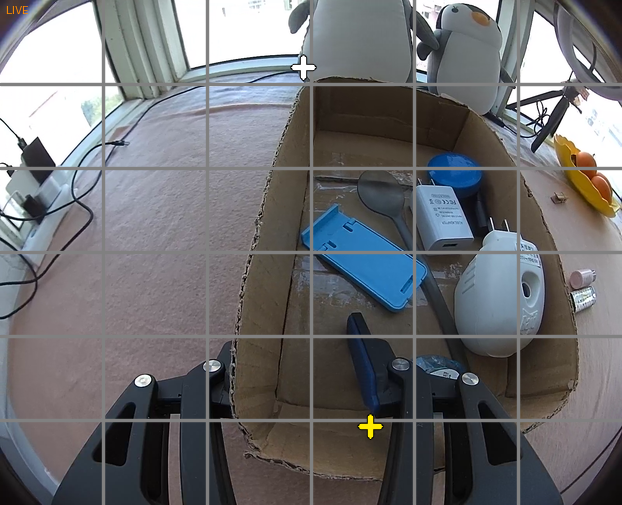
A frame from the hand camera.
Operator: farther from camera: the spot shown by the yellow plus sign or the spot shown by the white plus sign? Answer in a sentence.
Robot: The spot shown by the white plus sign is the more distant one.
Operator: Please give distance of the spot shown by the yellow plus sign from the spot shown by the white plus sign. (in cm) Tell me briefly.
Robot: Roughly 40.9 centimeters.
